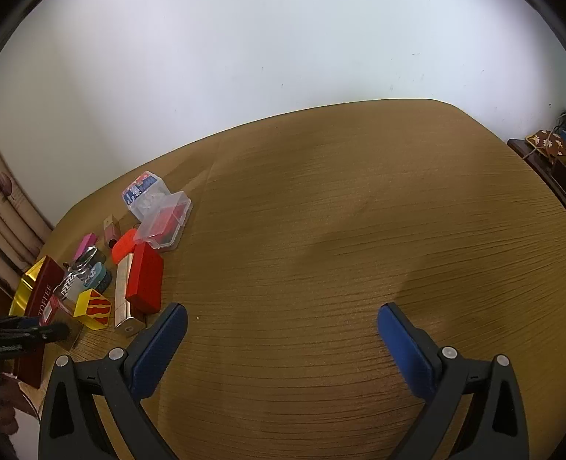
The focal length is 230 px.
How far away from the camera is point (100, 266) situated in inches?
7.68

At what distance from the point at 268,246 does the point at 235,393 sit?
0.358 ft

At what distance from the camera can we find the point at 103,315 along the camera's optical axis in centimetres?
16.0

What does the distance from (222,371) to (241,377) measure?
0.014 metres

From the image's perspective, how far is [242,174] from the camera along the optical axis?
0.873ft

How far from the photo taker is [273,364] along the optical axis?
112 mm

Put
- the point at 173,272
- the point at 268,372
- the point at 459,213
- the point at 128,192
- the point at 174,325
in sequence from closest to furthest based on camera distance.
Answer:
the point at 174,325, the point at 268,372, the point at 459,213, the point at 173,272, the point at 128,192

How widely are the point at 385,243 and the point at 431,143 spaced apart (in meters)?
0.176

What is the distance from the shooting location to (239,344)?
0.126m

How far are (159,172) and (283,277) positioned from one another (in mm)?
360

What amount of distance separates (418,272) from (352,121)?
26.3 centimetres

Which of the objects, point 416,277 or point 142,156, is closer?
point 416,277

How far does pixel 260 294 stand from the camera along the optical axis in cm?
14.7

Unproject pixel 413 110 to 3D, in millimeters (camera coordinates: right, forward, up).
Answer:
(222, 302, 207)

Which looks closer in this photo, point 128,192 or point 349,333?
point 349,333

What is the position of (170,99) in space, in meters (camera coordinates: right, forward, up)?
(-0.239, 0.381, 0.280)

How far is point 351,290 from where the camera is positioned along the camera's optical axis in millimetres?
132

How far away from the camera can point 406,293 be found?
0.119 m

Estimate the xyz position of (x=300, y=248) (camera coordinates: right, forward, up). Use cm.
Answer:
(1.3, 16.6, -1.3)

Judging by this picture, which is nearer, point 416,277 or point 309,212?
point 416,277

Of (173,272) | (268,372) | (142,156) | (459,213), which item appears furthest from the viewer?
(142,156)

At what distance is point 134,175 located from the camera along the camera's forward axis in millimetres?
449

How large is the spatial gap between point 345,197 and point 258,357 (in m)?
0.144
